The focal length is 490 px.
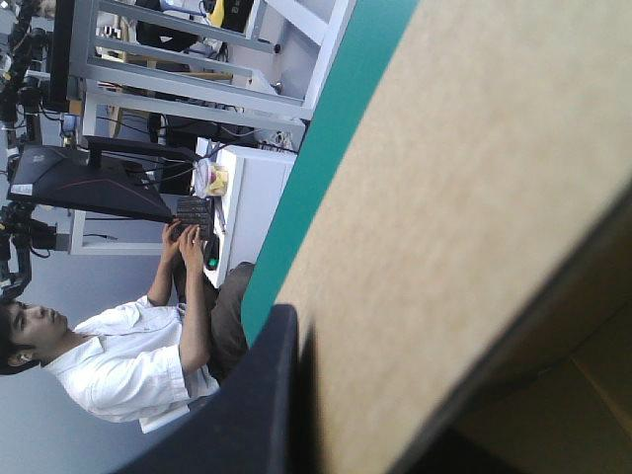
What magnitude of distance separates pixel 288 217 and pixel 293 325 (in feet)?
1.663

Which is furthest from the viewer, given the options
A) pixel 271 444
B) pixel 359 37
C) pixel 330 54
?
pixel 330 54

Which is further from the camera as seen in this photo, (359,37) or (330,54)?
(330,54)

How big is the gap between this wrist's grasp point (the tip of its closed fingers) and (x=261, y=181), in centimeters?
164.1

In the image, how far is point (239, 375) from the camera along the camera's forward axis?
84 millimetres

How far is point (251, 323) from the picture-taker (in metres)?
0.718

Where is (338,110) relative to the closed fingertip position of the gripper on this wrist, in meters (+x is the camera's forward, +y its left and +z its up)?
(0.384, -0.025, 0.138)

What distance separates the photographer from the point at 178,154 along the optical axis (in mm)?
2002

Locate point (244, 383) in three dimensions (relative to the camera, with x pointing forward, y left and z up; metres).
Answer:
(0.082, 0.011, -0.028)

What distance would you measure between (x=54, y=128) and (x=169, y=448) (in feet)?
9.622

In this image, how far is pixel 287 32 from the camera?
222.9cm

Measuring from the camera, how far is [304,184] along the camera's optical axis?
0.571 meters

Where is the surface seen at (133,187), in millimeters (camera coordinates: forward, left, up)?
(1752, 637, 94)

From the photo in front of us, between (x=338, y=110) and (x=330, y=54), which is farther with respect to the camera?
(x=330, y=54)

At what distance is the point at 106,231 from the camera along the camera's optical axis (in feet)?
10.319

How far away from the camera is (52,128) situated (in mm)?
2616

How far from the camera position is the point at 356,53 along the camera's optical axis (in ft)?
1.540

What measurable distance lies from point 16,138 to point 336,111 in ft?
8.404

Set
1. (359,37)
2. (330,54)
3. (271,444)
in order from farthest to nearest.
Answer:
(330,54) > (359,37) > (271,444)

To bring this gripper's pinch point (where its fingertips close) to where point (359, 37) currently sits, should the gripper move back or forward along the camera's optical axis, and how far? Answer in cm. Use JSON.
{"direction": "forward", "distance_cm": 34.7}

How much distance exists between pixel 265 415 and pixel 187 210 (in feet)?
6.126

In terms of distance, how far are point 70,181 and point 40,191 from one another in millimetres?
135

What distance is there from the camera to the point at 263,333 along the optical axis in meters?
0.101

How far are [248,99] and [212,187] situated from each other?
0.389 meters

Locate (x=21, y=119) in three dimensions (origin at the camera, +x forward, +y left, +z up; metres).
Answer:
(2.522, 1.485, 0.478)
